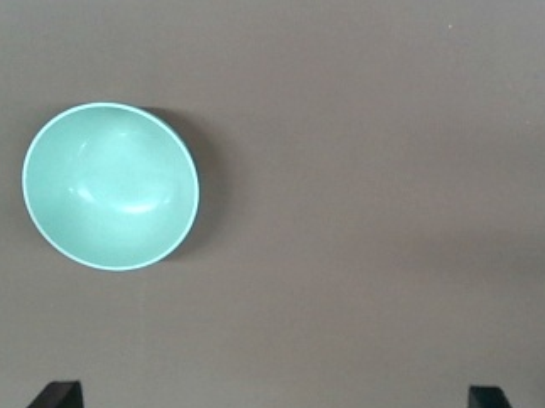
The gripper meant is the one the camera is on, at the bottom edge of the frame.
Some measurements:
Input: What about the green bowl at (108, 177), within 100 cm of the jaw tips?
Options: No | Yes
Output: Yes
